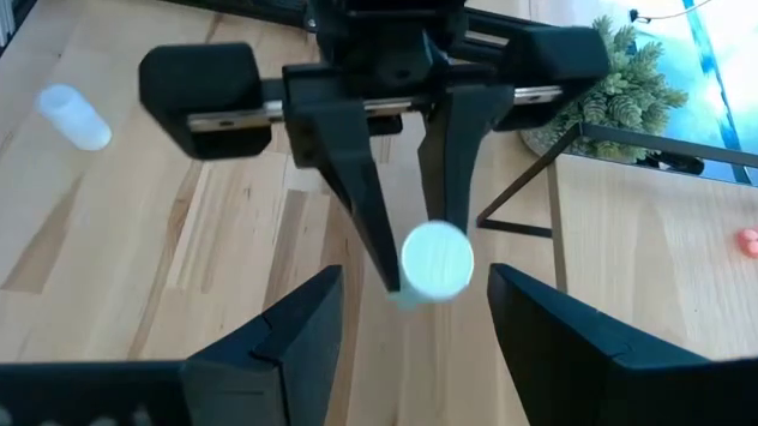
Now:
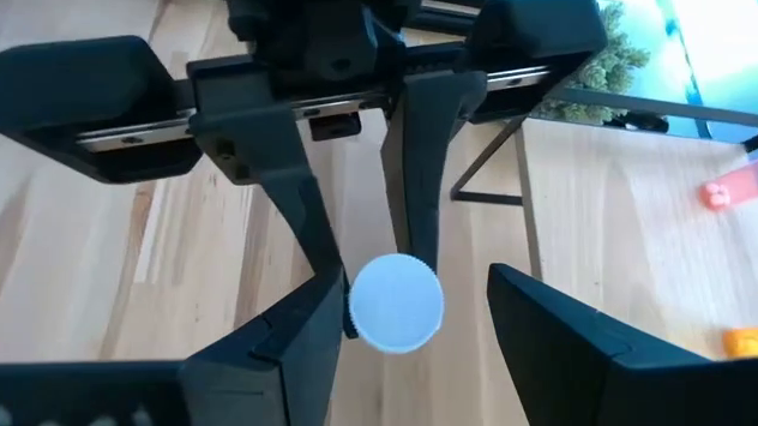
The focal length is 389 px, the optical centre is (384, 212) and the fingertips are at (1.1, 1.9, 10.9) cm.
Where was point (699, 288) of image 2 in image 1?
[734, 338]
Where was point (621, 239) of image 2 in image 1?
[653, 280]
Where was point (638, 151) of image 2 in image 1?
[672, 191]
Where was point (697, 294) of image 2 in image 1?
[732, 344]
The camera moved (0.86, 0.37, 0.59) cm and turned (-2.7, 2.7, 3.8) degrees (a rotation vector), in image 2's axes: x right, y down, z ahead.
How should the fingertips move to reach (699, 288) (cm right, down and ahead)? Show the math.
In image 1: (734, 338)
Lens distortion: small
Without the rotation = (734, 338) rotated by (2.7, -2.7, -3.8) degrees = (705, 292)
Disparity in x = 705 - 699 = 6 px, too small to triangulate
Depth by eye ~ 25.5 cm
Right of the camera ~ 20.9 cm
Down from the camera ~ 5.0 cm
From the fingertips = (right, down, depth) - fingertips = (20.9, 5.0, 25.5) - (1.1, 1.9, 10.9) = (19.8, 3.1, 14.6) cm
Would the fingertips close on that exact spot? no
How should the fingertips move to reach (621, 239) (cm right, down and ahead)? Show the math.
In image 1: (653, 280)
Lens distortion: small
Without the rotation = (653, 280) rotated by (2.7, -2.7, -3.8) degrees = (628, 243)
Disparity in x = 628 - 621 = 7 px, too small to triangulate
Depth by eye ~ 25.8 cm
Right of the camera ~ 15.9 cm
Down from the camera ~ 1.8 cm
From the fingertips = (right, down, depth) - fingertips = (15.9, 1.8, 25.8) - (1.1, 1.9, 10.9) = (14.8, -0.1, 14.9) cm
Would the fingertips close on that exact spot? no
